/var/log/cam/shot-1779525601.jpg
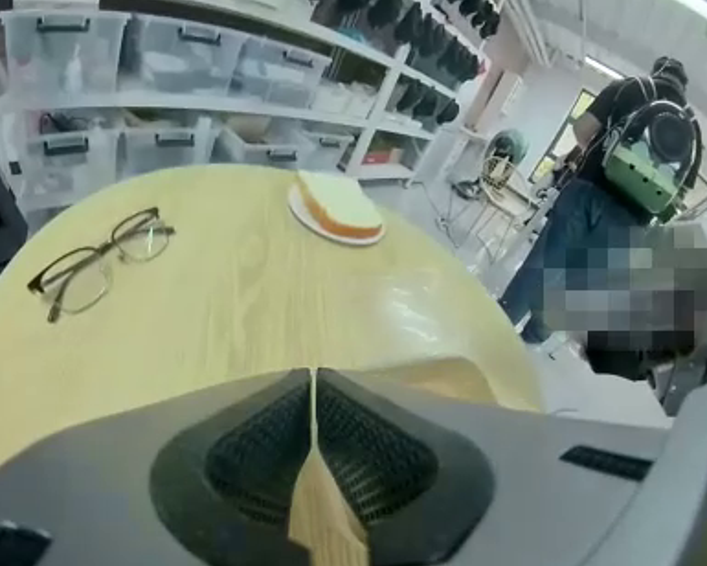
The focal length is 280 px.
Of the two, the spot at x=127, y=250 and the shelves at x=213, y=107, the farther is the shelves at x=213, y=107.
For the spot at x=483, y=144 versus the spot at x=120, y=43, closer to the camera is the spot at x=120, y=43.
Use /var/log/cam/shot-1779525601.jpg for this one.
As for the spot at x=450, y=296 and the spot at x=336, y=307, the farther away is the spot at x=450, y=296.
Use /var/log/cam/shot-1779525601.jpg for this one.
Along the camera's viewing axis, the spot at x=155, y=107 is seven hundred sixty millimetres out.
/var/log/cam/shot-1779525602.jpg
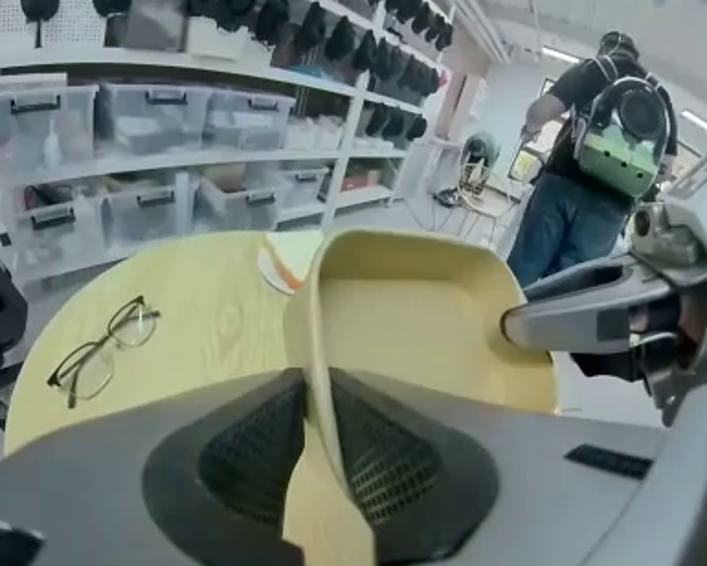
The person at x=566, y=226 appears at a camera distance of one thousand three hundred sixty-two millimetres.
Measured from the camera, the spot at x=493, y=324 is one hundred seventy-eight millimetres away.
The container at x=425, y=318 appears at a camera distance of one hundred sixty-eight millimetres.
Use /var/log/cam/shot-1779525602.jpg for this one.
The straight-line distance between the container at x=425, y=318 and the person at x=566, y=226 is one thousand six hundred seventy-five millimetres.
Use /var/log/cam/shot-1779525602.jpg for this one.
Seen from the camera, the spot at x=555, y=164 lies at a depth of one thousand three hundred three millimetres.
